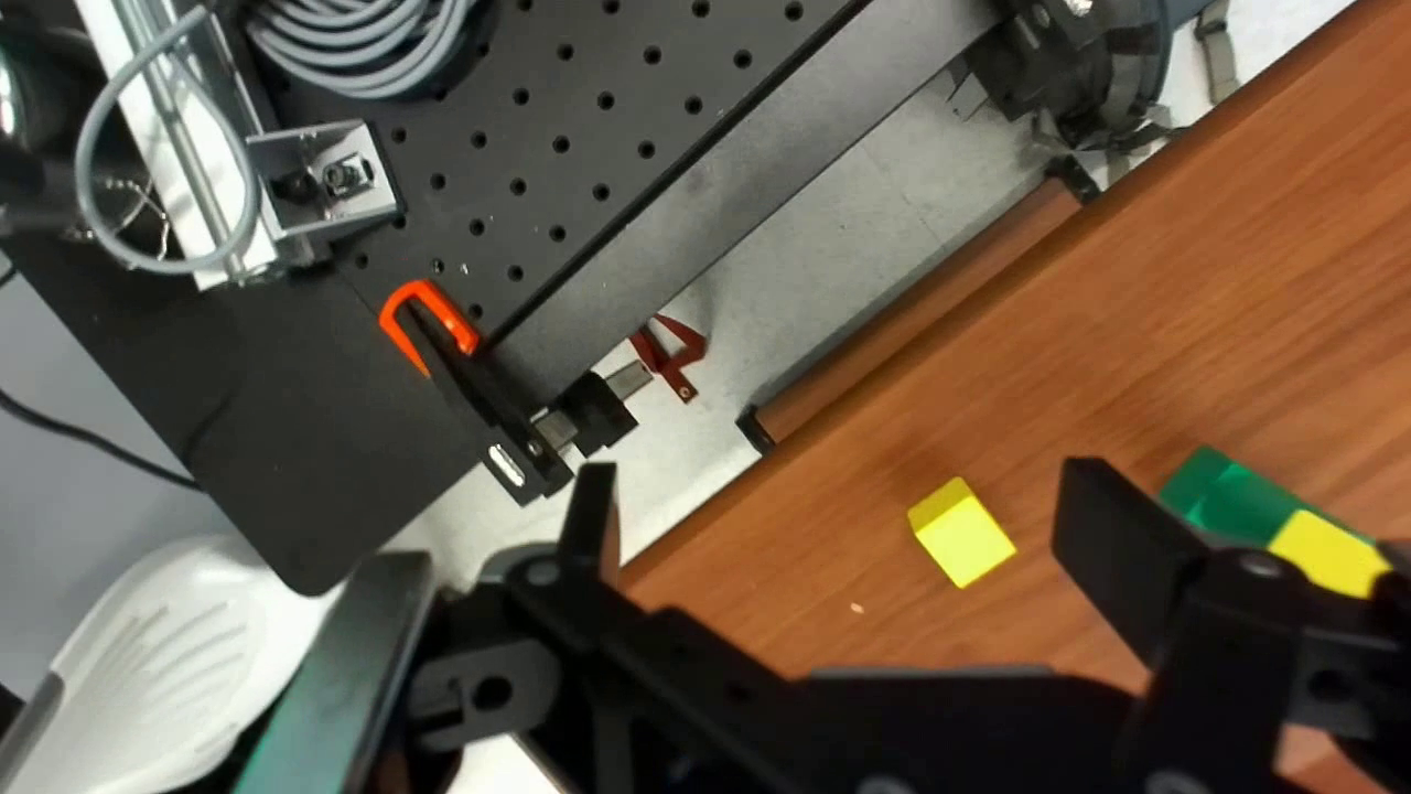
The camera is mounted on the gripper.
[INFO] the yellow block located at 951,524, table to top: 3.0 centimeters.
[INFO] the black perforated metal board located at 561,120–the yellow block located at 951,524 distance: 23.4 centimeters.
